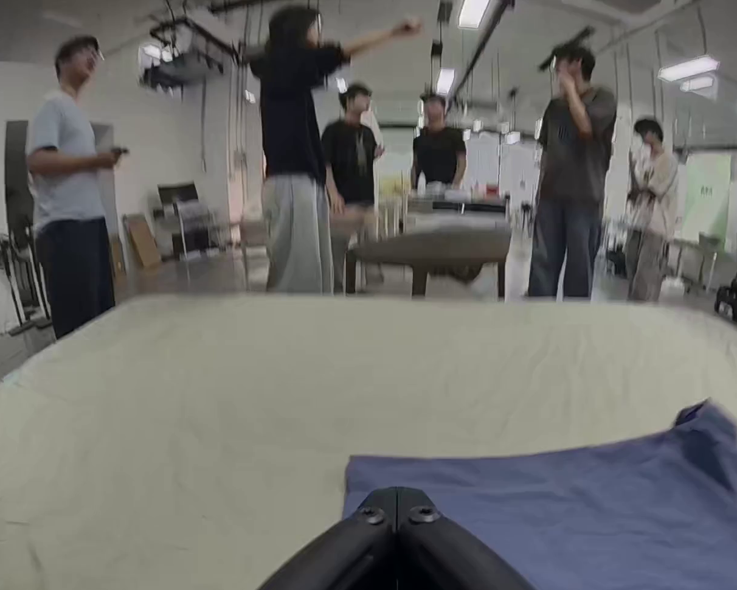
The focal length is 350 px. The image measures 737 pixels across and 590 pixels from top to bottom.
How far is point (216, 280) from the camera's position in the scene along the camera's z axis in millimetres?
3850

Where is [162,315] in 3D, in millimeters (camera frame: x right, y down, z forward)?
(-550, 39, 817)

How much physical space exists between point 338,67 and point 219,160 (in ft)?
18.896

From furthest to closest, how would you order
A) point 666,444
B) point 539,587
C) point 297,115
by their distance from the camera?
point 297,115 > point 666,444 > point 539,587

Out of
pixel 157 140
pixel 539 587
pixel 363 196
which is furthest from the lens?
pixel 157 140

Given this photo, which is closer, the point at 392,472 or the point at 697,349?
the point at 392,472

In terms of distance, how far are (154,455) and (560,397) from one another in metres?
0.554

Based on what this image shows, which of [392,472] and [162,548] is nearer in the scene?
[162,548]

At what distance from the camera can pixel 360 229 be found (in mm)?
2005

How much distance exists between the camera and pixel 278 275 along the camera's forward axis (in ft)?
4.303

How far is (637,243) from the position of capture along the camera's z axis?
6.646ft

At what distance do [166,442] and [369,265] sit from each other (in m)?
0.983

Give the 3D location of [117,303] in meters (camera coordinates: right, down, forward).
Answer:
(-2.683, -0.001, 3.085)

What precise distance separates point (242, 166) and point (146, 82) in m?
2.639

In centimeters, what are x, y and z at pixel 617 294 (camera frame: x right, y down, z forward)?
(286.3, -9.7, 330.7)

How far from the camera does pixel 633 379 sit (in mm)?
464

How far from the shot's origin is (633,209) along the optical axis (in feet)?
6.790

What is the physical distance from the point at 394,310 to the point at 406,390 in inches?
14.15

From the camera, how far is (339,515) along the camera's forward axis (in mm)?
270

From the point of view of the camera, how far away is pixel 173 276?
4217 millimetres

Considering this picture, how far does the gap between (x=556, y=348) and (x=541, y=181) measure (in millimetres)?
1550

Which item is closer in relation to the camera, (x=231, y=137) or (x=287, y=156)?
(x=287, y=156)

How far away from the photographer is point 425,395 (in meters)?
0.463
